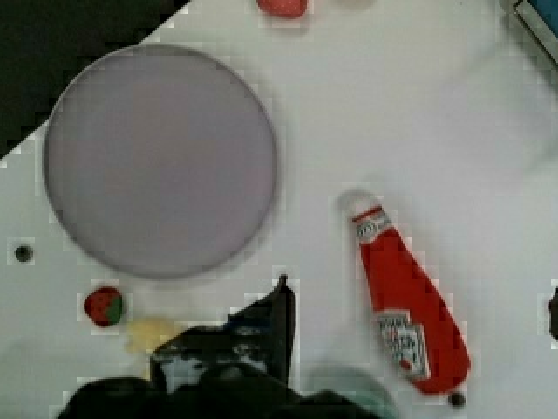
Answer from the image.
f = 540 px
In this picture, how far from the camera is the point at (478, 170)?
55.2 cm
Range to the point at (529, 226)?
55.4 cm
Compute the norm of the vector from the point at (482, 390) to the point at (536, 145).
26.2 cm
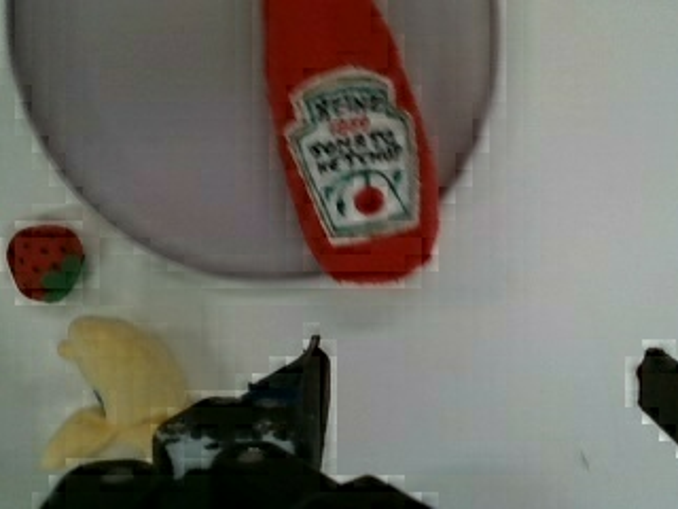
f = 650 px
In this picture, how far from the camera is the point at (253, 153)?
33.5 cm
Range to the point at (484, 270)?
33.8 cm
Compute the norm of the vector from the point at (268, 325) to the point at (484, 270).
11.5 cm
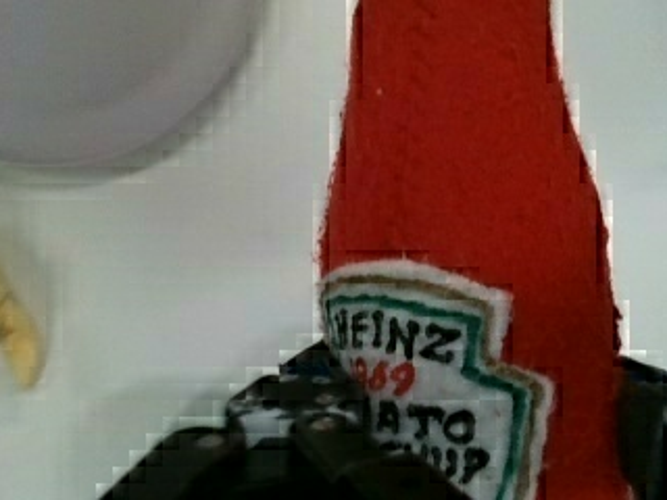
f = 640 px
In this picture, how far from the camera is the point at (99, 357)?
36.0 cm
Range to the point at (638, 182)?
36.9 cm
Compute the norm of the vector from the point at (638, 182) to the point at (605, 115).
4.3 cm
